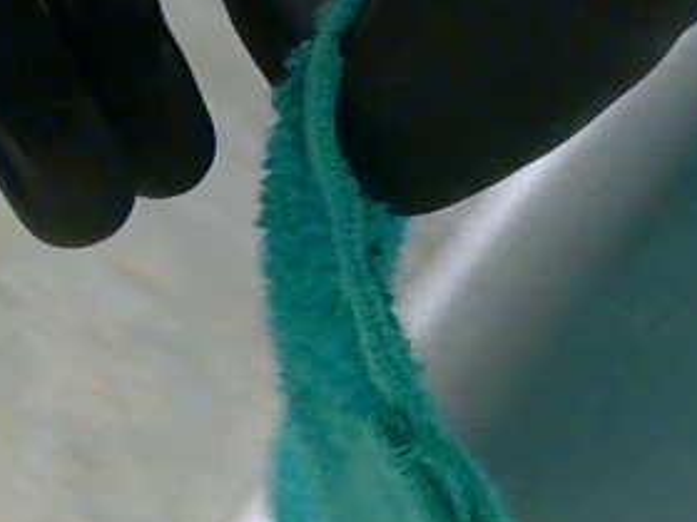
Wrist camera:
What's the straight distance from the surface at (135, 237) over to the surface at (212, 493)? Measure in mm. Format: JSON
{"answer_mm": 153}
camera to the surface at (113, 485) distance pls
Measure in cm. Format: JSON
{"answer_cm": 53.1}
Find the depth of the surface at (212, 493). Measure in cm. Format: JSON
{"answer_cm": 55.4}
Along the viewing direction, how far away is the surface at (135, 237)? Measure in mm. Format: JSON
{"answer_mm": 554}
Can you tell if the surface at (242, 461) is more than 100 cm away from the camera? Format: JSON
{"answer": false}
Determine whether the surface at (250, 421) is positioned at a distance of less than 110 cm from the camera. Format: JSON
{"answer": true}
